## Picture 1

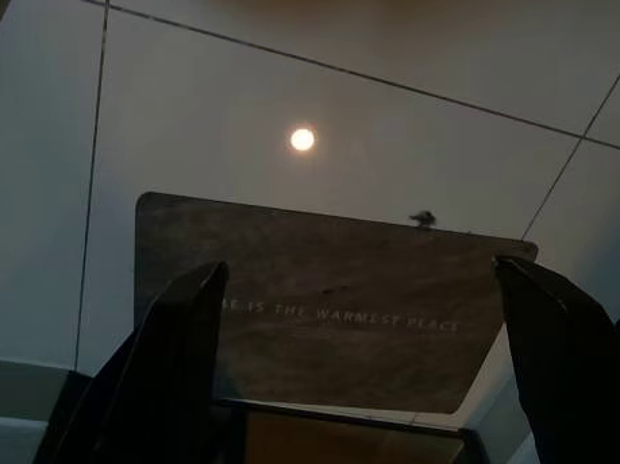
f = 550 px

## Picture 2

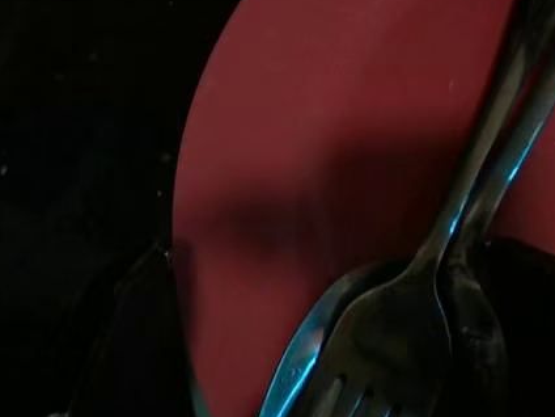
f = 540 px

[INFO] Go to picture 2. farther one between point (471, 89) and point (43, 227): point (43, 227)
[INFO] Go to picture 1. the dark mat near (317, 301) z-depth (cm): 81.5
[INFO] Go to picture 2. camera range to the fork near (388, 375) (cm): 10.2
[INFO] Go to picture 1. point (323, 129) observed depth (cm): 66.0
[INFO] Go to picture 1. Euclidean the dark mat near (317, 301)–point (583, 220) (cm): 39.4
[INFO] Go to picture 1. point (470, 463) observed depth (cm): 96.9
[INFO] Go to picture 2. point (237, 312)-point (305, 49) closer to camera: point (237, 312)
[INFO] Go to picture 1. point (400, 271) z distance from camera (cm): 79.0
